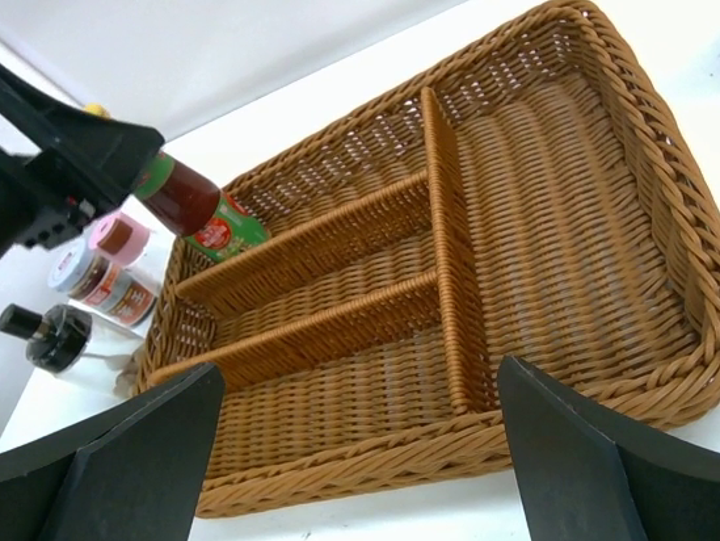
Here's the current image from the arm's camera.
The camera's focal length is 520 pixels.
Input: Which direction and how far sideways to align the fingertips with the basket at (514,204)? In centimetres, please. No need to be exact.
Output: right by 10 cm
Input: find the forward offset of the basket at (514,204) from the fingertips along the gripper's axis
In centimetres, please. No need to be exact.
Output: approx. 19 cm
